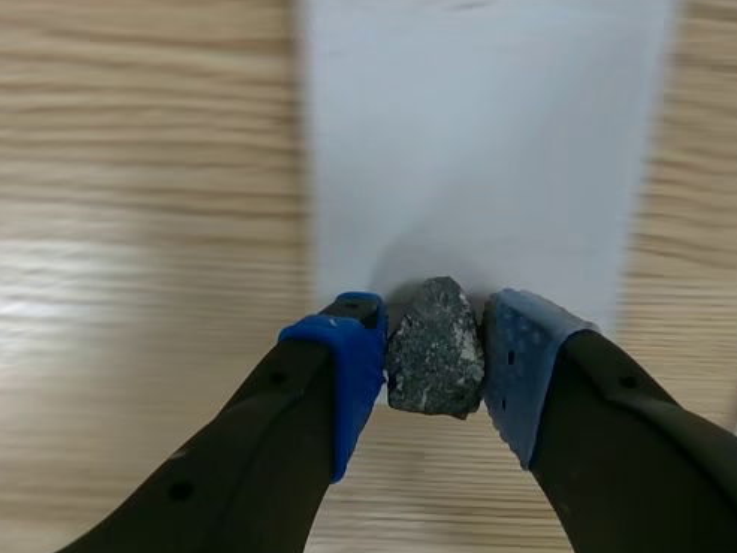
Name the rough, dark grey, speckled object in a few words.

A piece of rock

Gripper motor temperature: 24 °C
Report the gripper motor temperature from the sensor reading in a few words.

24 °C

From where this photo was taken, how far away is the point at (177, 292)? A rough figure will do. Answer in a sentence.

The point at (177, 292) sits about 13 centimetres away.

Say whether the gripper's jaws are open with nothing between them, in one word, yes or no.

No

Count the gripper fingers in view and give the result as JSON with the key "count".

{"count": 2}

